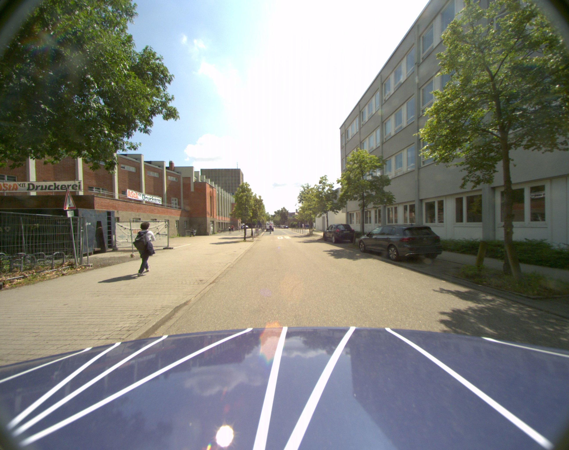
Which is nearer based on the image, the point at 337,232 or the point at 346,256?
the point at 346,256

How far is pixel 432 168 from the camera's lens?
13155mm

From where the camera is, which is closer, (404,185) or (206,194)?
(404,185)

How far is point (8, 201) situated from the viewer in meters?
15.0

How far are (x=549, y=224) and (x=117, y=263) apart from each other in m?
18.4

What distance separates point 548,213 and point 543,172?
5.23 ft

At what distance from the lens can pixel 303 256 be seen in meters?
10.3

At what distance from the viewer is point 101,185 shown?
22987 millimetres

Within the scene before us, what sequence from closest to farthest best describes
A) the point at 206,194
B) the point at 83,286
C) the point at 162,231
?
the point at 83,286 < the point at 162,231 < the point at 206,194

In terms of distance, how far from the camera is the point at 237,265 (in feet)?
28.3

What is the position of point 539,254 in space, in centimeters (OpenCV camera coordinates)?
(857, 92, 674)

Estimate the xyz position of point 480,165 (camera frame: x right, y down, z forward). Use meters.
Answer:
(5.94, -1.88, 6.08)

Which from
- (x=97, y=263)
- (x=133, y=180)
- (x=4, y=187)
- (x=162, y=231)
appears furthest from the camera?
(x=133, y=180)

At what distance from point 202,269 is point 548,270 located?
11538 millimetres

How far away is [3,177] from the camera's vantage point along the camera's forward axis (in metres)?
18.0

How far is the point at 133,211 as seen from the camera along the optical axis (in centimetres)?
1983

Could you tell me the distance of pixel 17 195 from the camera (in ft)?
57.0

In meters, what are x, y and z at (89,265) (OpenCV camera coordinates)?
(-9.04, 1.74, 9.19)

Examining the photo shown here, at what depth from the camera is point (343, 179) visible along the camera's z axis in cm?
1317

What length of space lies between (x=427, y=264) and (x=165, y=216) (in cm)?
2795

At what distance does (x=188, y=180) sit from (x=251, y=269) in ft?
102

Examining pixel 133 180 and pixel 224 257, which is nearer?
pixel 224 257

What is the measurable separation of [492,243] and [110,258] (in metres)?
18.4
